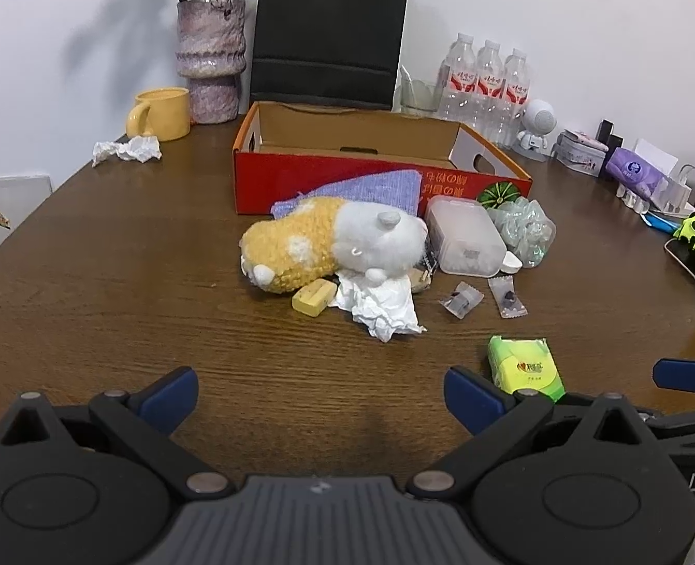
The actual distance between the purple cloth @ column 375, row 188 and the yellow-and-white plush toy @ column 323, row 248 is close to 0.089 m.
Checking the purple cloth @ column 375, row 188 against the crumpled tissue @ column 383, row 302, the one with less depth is the crumpled tissue.
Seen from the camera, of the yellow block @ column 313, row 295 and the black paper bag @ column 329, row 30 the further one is the black paper bag.
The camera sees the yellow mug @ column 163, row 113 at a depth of 0.532 m.
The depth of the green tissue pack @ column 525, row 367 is 0.245 m.
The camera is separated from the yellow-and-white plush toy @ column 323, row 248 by 0.284 m.
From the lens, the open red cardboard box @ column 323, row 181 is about 0.377 m away.
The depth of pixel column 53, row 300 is 0.256 m.
